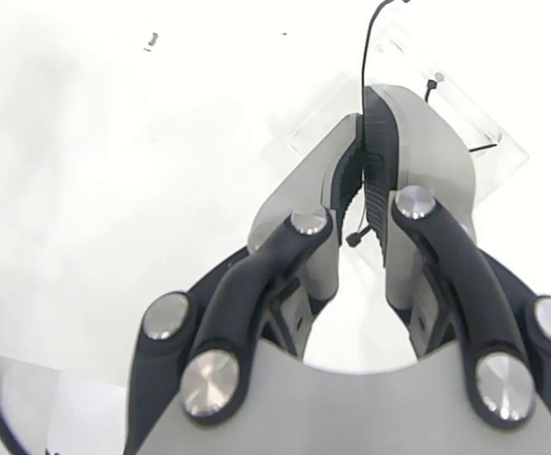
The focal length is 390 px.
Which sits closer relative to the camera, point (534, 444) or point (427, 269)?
point (534, 444)

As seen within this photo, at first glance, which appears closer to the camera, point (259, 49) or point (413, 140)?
point (413, 140)

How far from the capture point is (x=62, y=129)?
260 millimetres

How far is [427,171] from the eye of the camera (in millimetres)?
93

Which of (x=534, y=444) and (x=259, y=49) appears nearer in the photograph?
(x=534, y=444)

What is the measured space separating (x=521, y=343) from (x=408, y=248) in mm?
27

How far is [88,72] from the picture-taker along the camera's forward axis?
24.4 cm

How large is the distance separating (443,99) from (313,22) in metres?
0.09

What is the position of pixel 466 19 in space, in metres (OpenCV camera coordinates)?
(0.104, -0.111, 0.179)

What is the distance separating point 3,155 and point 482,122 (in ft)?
0.94

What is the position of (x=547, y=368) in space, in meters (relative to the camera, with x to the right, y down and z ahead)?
(0.044, 0.023, 0.064)

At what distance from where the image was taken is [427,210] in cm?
8.3

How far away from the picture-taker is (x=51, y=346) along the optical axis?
0.31 meters

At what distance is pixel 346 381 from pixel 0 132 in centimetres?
27.9

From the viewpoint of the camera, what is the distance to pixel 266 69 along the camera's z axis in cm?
21.7

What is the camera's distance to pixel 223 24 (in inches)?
8.43

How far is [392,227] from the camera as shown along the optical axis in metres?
0.09

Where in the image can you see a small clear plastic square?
(461, 131)
